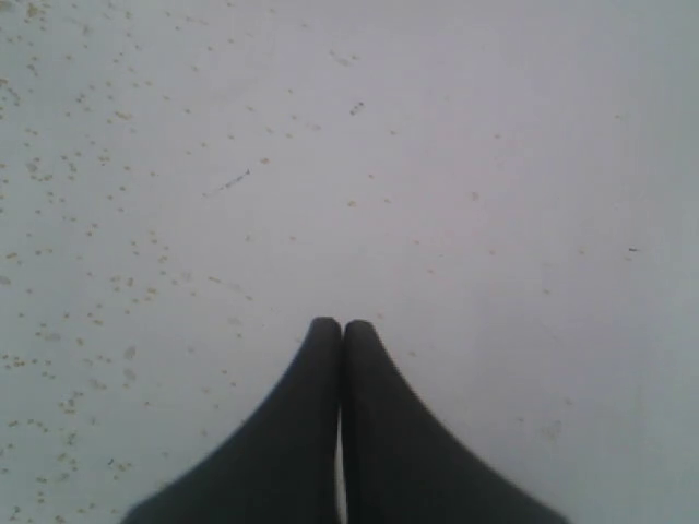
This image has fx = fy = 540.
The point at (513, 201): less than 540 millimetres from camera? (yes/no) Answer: Yes.
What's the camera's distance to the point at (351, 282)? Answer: About 239 millimetres from the camera.
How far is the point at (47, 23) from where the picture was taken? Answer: Estimated at 242 millimetres.
